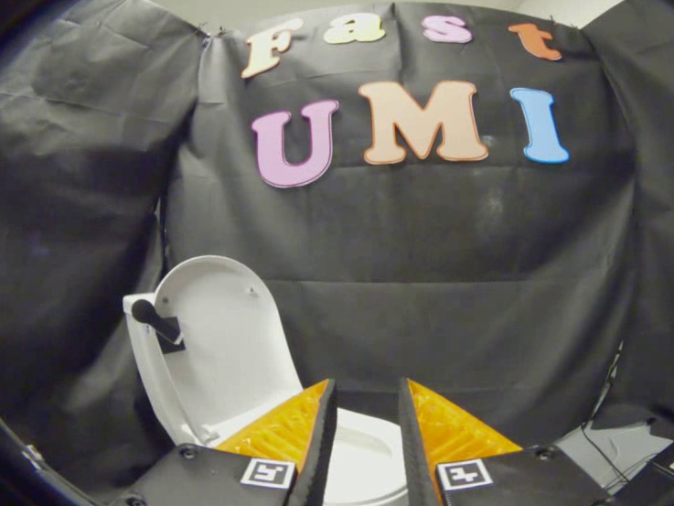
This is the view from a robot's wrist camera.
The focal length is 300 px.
The distance from the camera to the spot at pixel [515, 429] is 691 millimetres.
As the crow flies, the spot at pixel [515, 429] to the spot at pixel [240, 388] is 863 millimetres.
The distance from the camera to the spot at pixel [240, 388] is 584 millimetres.
Checking the spot at pixel [251, 274] against the spot at pixel [272, 221], the one with less depth is the spot at pixel [251, 274].
